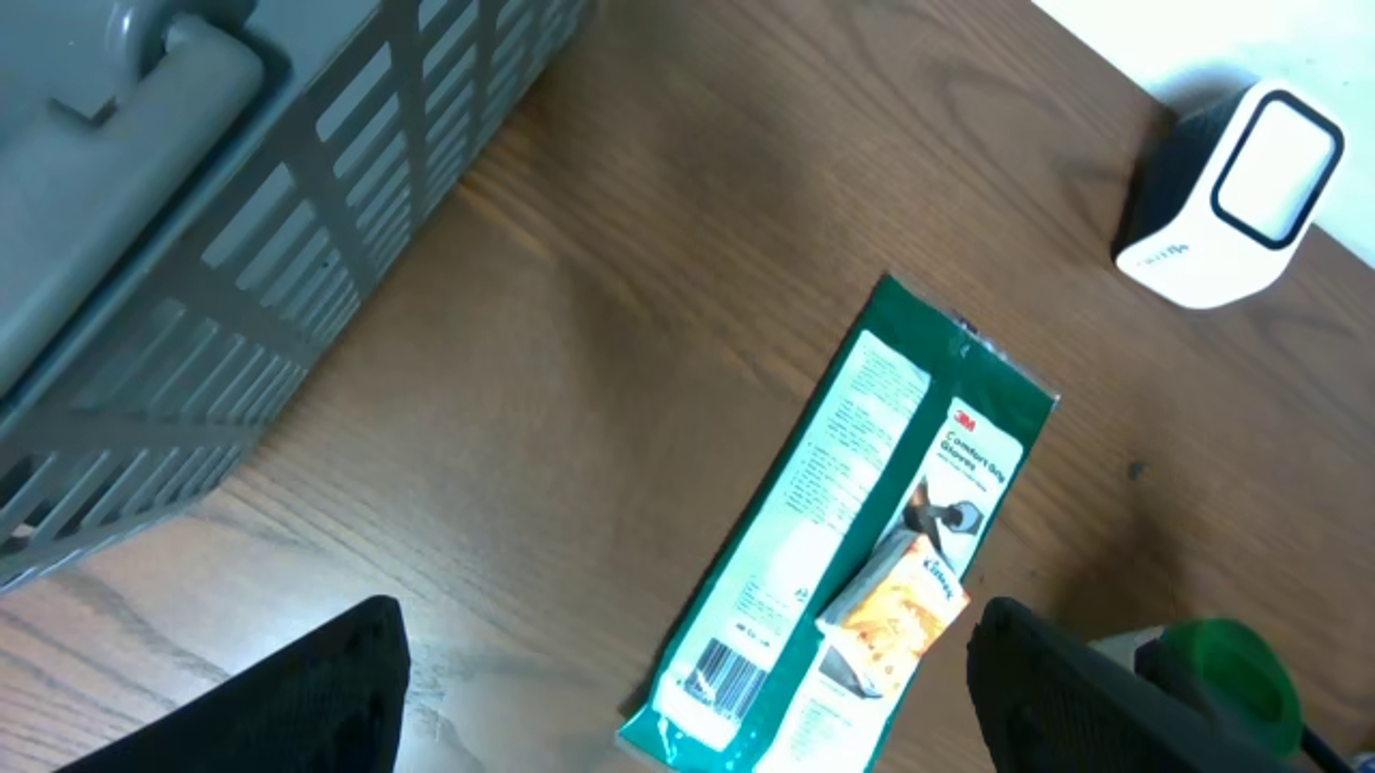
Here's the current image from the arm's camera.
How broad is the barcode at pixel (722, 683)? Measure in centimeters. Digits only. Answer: 3.6
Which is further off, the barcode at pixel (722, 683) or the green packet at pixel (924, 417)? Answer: green packet
